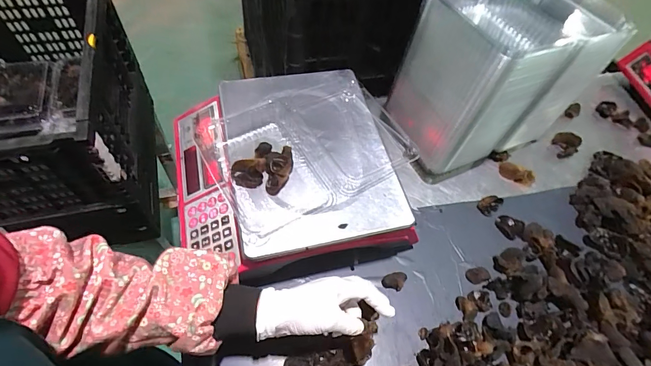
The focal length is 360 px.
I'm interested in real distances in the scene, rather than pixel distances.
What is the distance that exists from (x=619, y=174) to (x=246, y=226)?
644 mm

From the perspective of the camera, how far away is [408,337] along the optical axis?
1.598 ft

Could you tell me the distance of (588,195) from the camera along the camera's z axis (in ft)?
1.95

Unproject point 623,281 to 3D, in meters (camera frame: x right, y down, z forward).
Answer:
(0.453, 0.150, 0.549)

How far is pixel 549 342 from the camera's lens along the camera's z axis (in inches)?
18.87

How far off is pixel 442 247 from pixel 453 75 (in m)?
0.28

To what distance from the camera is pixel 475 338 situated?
1.469ft

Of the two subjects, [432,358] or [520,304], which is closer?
[432,358]

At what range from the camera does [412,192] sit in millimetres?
602

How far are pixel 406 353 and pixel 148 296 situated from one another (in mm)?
330

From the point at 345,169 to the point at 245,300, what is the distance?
21.3 centimetres

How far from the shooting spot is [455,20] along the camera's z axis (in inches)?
20.06

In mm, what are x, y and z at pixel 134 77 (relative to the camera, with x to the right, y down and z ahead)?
(-426, -235, 804)

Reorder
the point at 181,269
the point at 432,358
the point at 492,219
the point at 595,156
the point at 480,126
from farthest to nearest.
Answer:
the point at 595,156 > the point at 492,219 > the point at 480,126 > the point at 432,358 > the point at 181,269

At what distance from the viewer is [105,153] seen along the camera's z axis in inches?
20.80

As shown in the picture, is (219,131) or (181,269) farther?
(219,131)

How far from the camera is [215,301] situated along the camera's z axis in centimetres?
34.1

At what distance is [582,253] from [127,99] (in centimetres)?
87.7

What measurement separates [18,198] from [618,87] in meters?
1.16

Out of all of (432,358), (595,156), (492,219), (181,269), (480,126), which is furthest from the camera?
(595,156)

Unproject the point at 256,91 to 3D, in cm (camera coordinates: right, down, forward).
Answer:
(-10.6, -14.2, 56.0)

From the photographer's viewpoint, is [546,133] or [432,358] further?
[546,133]

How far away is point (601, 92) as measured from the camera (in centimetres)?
75.8
